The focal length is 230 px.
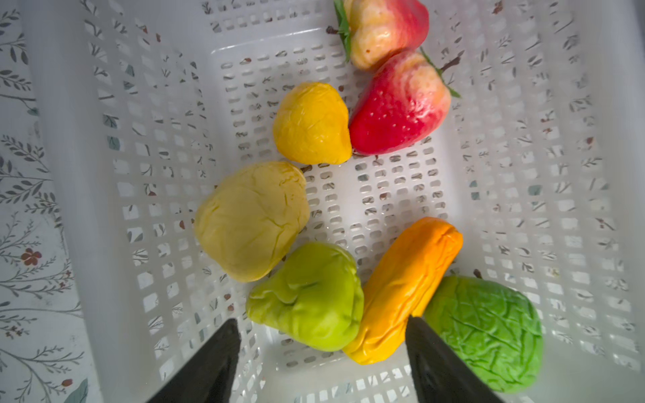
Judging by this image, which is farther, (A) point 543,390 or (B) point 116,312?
(A) point 543,390

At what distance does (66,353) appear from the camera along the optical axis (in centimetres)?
18.9

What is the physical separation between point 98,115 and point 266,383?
0.201m

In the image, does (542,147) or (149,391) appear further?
(542,147)

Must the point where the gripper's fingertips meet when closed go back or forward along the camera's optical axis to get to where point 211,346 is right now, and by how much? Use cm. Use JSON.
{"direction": "back", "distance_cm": 1.8}

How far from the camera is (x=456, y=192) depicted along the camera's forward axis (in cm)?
20.9

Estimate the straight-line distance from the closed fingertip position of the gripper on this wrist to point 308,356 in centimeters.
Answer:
12.9

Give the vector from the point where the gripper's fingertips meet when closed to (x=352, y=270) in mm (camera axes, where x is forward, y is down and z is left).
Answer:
(59, -7, -21)

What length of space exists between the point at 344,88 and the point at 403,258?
0.469 feet

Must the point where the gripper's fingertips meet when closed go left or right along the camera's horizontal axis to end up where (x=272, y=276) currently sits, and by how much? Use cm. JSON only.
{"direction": "left", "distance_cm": 3.4}

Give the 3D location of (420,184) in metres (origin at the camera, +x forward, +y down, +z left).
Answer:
(0.206, -0.014, -0.089)

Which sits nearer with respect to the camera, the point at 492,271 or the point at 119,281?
the point at 119,281

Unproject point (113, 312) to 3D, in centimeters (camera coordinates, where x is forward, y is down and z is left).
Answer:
(9.9, 4.5, 9.2)

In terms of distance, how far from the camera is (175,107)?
0.156m

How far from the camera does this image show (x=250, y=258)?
0.436 ft

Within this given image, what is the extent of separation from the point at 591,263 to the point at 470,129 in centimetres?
11.1

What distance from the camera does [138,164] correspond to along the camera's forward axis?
123 mm

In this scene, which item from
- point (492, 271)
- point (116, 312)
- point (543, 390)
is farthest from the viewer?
point (492, 271)

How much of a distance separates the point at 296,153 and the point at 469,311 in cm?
14.8

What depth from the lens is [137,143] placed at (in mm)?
125

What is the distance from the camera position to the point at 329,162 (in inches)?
6.50

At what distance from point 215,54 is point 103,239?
0.162 meters

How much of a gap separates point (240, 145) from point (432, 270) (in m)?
0.177

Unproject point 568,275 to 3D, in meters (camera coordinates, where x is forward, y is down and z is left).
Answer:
(0.135, 0.041, -0.147)

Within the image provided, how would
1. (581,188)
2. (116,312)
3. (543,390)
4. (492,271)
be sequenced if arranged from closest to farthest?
(116,312) → (581,188) → (543,390) → (492,271)

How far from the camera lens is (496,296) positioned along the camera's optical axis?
0.145m

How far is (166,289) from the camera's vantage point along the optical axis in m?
0.129
